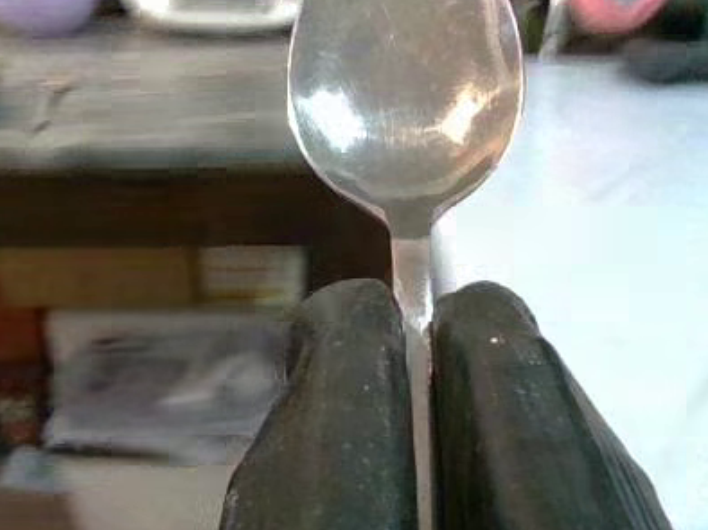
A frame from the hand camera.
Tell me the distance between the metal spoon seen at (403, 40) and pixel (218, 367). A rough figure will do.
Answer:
Straight line: 944mm.
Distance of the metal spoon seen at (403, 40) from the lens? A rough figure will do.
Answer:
About 123mm.
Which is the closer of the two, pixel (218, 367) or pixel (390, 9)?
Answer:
Pixel (390, 9), I think.
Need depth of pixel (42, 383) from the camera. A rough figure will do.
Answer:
Somewhere near 1176mm.
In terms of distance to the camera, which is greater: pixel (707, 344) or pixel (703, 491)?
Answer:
Pixel (707, 344) is the farther one.
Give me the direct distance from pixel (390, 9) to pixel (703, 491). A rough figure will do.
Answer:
170mm
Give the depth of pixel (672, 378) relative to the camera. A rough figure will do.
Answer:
Estimated at 265mm.
